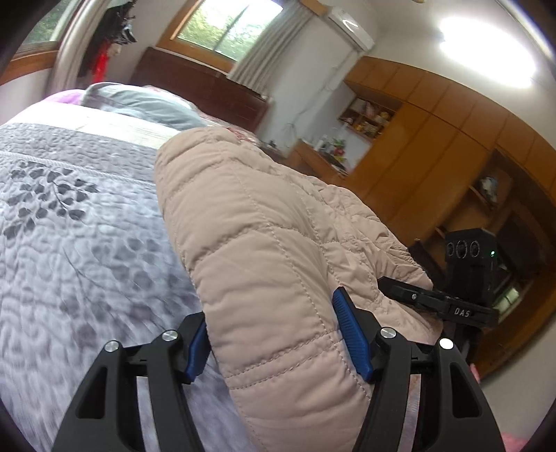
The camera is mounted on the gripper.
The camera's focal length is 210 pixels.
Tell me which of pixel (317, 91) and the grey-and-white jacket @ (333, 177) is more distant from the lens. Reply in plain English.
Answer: This image doesn't seem to have a grey-and-white jacket in it.
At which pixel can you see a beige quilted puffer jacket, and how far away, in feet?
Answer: (263, 243), 0.3 feet
